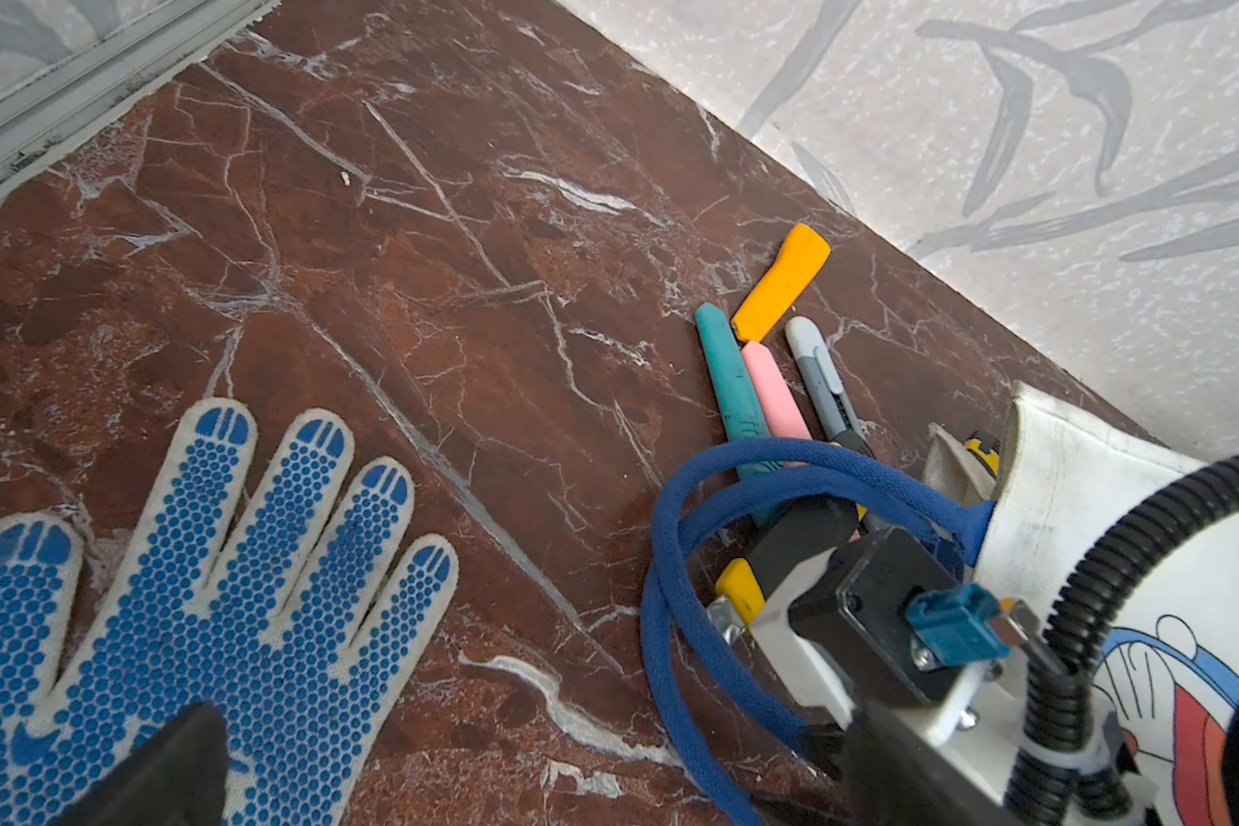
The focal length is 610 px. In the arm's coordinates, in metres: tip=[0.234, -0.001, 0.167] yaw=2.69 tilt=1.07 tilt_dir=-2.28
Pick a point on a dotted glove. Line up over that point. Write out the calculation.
Dotted glove: at (163, 651)
Where the gripper would land: (356, 767)
Error right in the image ≈ -0.070 m
Error up in the image ≈ 0.032 m
Image right, in the arm's axes = (cos(yaw), sin(yaw)) = (cos(2.69), sin(2.69)) = (-0.900, 0.436)
Image up, in the arm's axes = (-sin(yaw), cos(yaw)) = (-0.436, -0.900)
Move = error right × image right + error up × image up = -0.070 × (-0.900, 0.436) + 0.032 × (-0.436, -0.900) = (0.049, -0.059) m
Goal = tip + move = (0.234, -0.001) + (0.049, -0.059) = (0.283, -0.060) m
Length of the move = √(0.049² + (-0.059)²) = 0.077 m
Lined up before moving (within 0.02 m)? 0.077 ≥ 0.02, so no
